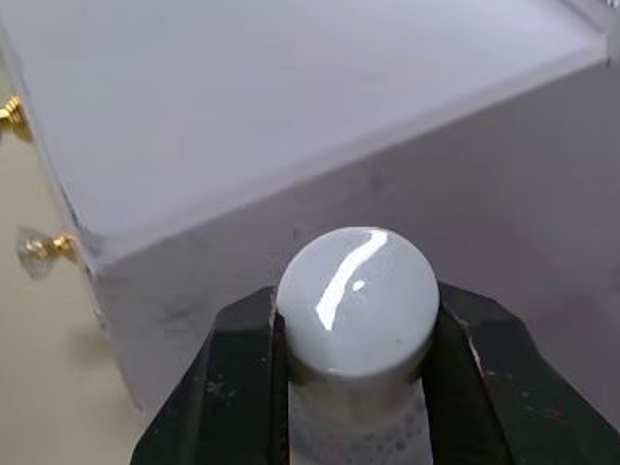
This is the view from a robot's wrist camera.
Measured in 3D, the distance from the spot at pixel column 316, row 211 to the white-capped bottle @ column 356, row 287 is 29 mm.
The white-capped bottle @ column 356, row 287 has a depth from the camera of 87 mm.
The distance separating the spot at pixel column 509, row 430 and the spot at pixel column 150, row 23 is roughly 115 mm.
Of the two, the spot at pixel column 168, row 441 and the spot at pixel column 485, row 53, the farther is the spot at pixel column 485, row 53.
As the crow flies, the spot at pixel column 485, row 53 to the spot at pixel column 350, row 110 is 35 mm.
